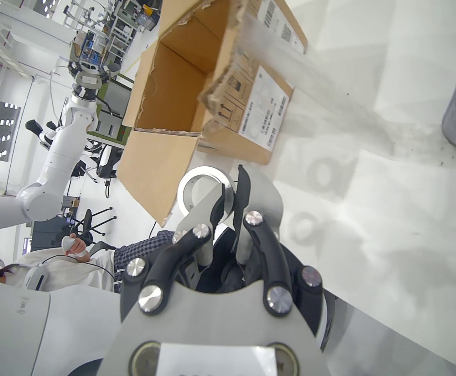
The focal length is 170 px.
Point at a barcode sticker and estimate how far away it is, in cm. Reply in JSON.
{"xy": [281, 19], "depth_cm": 23.1}
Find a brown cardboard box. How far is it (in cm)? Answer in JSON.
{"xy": [170, 70], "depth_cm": 43.6}
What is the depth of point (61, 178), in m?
0.526
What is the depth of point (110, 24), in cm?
392.8
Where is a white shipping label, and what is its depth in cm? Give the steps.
Pixel: (264, 106)
Endpoints: (255, 143), (274, 80)
Size in pixels = √((274 − 255)² + (143 − 80)²) = 66 px
True size ≈ 10.1 cm
Distance = focal length × true size ÷ size in pixels = 170 × 10.1 ÷ 66 = 26.0 cm
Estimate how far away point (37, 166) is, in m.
4.473
